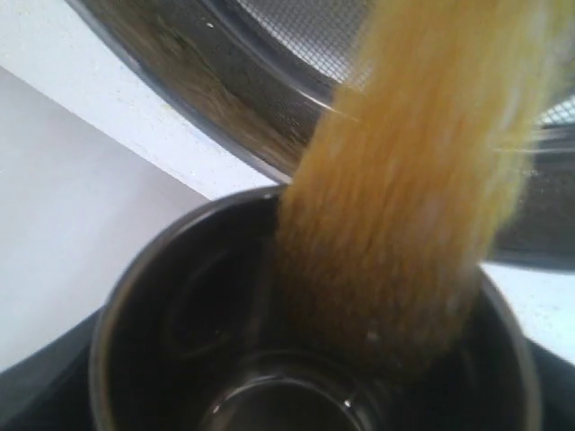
the depth at pixel (50, 223) in centimeters? A rough figure will do. Return JSON.

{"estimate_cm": 49}

I'd like to know which is nearer the camera: pixel (287, 53) or pixel (95, 131). Return JSON.

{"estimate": "pixel (287, 53)"}

Report the depth value at pixel (91, 225). Report lengths in centimeters. A rough figure will do. Return JSON.

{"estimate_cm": 50}

